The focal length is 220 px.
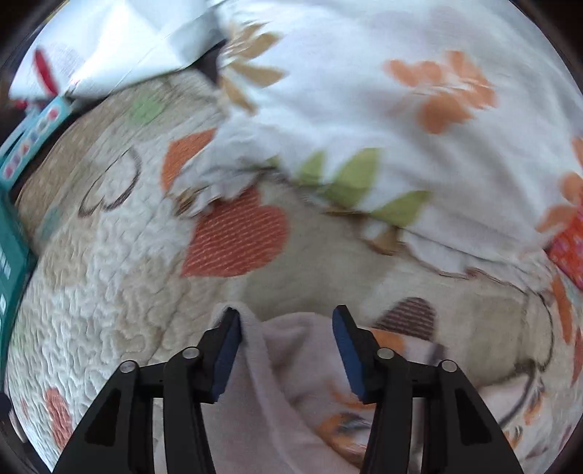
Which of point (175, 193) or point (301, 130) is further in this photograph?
point (175, 193)

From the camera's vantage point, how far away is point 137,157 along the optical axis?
0.749 feet

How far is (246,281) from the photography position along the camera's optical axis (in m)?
0.16

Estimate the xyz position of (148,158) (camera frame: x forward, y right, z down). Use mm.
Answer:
(225, -176, -117)

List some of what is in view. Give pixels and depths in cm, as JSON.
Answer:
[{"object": "pale pink garment", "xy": [288, 350], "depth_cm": 12.7}]

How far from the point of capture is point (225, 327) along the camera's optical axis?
0.09 metres

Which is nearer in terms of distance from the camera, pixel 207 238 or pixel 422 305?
pixel 422 305

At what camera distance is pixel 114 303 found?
0.15 meters

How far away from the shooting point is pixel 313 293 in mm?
154

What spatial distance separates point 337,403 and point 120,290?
0.634 feet

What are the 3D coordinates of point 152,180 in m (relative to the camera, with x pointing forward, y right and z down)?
(0.207, -0.149, -0.078)

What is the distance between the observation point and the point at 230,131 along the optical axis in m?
0.18

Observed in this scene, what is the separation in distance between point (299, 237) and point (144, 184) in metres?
0.18

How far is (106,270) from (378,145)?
0.26 meters

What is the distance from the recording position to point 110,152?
0.24 m

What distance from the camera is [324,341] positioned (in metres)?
0.13

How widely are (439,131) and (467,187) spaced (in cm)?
4.4
